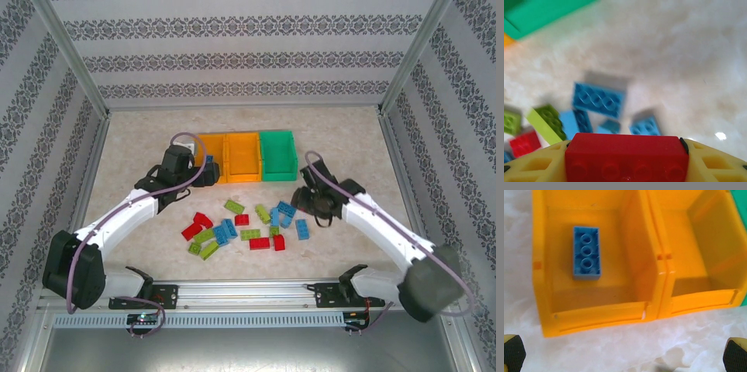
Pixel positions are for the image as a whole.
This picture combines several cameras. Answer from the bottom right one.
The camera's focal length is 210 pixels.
> Who's closer to the camera, the point at x=732, y=217 or the point at x=736, y=312?
the point at x=732, y=217
> Camera distance of the single blue brick @ x=586, y=252 in cm?
about 25.0 cm
> Could you estimate how far the point at x=627, y=190 is from the camera in cm?
about 25.4 cm
> I'd like the distance from the camera to the point at x=601, y=205. Measure in cm.
about 28.2 cm
> How far away does the point at x=701, y=342 sit from the point where this was shot in cm?
about 27.2 cm
> Need depth of the point at x=530, y=205 from the camera. Measure in cm.
about 26.7 cm
